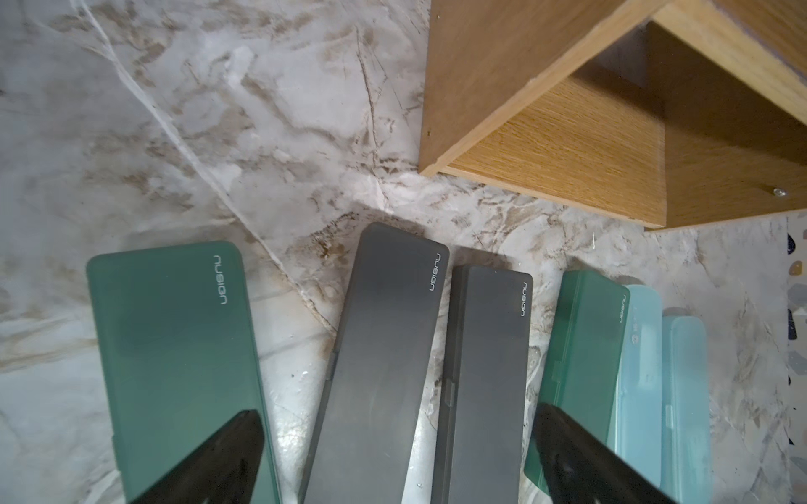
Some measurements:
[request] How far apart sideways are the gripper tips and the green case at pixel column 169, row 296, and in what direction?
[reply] Left: 12.7 cm.
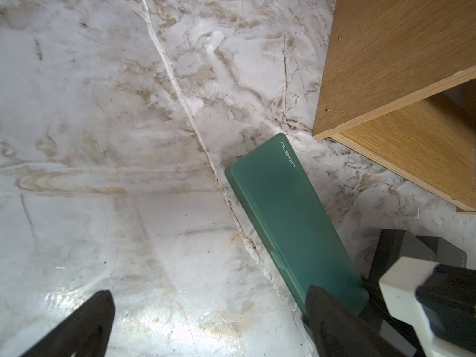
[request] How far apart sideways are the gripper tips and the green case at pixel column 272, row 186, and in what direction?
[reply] Right: 5.9 cm.
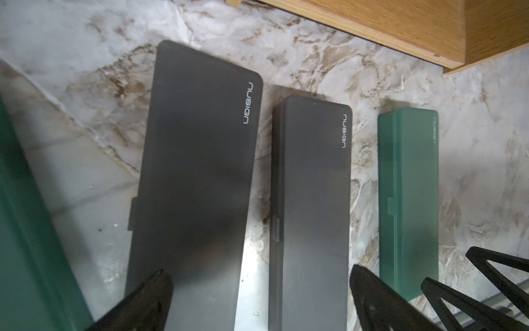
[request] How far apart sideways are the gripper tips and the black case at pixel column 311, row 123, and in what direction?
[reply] Right: 4.0 cm.
